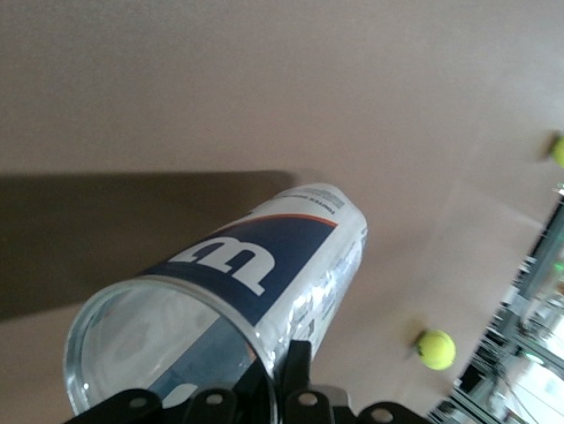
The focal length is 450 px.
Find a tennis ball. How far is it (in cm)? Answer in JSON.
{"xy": [436, 347], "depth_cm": 78.2}
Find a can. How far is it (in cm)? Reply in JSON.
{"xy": [183, 327], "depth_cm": 19.9}
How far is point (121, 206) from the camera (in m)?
0.231
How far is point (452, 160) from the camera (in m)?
0.530
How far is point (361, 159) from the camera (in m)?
0.381
